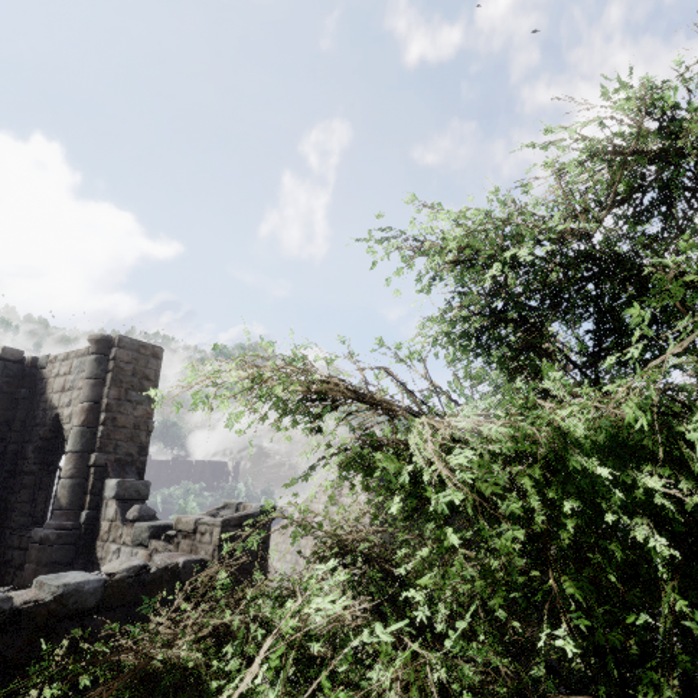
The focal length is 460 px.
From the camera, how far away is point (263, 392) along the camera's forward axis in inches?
108

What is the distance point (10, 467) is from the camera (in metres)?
14.3

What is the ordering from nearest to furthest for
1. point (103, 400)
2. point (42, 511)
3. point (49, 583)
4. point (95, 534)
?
point (49, 583) → point (95, 534) → point (103, 400) → point (42, 511)

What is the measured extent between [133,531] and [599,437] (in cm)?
1054

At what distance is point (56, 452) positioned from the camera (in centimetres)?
1413

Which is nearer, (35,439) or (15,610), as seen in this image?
(15,610)

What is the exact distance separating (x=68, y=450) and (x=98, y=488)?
1183 millimetres

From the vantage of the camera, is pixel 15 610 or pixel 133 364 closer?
pixel 15 610

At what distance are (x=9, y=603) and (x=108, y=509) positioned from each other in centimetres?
506

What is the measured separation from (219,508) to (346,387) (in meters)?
7.84

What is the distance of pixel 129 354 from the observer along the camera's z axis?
41.4 ft

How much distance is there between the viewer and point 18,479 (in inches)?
551

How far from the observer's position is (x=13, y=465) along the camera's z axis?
47.1ft

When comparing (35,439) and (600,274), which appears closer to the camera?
(600,274)

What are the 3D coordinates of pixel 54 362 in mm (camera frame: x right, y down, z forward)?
(-8752, 466, 14709)

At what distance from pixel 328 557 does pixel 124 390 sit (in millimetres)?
9254

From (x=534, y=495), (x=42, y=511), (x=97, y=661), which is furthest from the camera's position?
(x=42, y=511)

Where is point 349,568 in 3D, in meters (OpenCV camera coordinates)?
(0.02, 2.35, 4.81)

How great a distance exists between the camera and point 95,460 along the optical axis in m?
11.6

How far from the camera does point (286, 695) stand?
158 inches

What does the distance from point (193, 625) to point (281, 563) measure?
23.1 metres

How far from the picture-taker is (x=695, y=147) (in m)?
3.54

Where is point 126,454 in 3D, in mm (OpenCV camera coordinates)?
(-5615, 2737, 12190)
